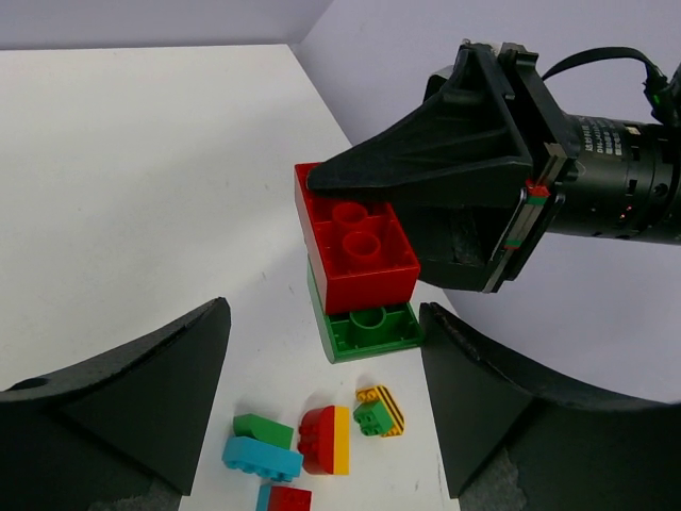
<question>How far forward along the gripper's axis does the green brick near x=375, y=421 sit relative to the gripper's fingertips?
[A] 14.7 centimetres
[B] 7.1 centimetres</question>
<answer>[B]</answer>
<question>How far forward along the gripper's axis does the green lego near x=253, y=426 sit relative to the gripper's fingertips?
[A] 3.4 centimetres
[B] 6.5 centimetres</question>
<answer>[A]</answer>
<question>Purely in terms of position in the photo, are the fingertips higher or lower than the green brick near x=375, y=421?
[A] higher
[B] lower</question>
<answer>[A]</answer>
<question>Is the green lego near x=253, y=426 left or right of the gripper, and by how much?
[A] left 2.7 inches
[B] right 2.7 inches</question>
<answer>[A]</answer>
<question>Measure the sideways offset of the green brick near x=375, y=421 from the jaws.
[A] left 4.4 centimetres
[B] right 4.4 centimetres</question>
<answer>[B]</answer>
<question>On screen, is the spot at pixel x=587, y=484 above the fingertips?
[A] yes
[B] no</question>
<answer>[B]</answer>
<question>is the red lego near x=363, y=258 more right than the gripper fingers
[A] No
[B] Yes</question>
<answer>[B]</answer>
